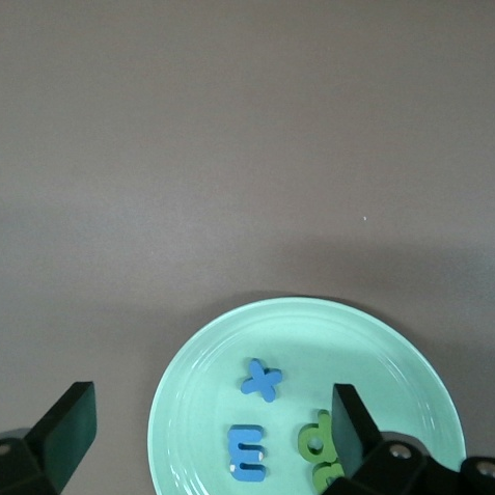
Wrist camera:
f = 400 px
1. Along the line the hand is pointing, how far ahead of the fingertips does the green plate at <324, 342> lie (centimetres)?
10.8
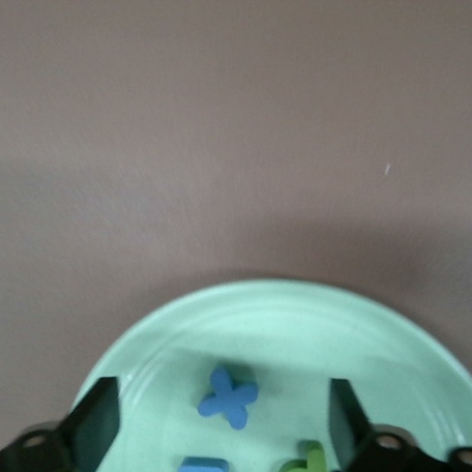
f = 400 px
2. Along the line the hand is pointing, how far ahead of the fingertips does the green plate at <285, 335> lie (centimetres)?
2.7
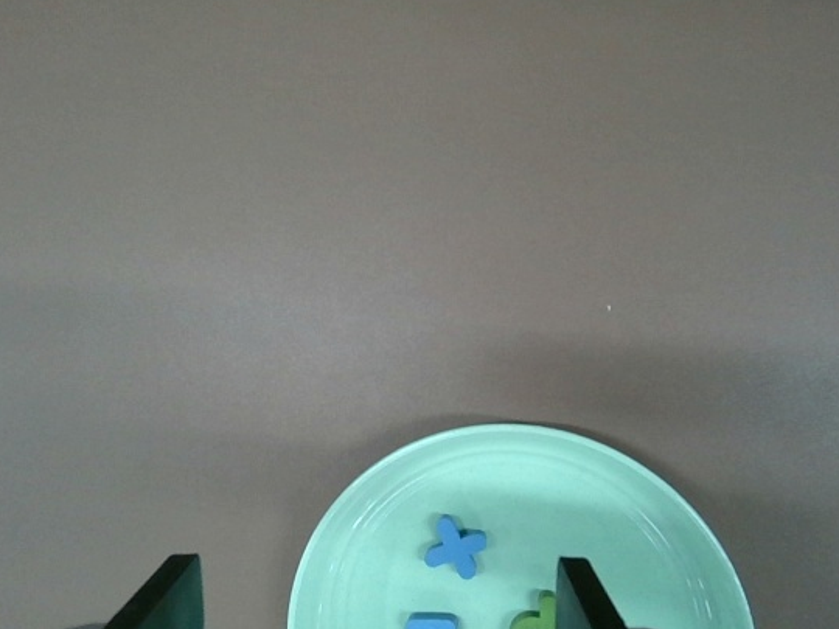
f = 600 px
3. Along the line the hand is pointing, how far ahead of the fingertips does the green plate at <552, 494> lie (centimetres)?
11.1
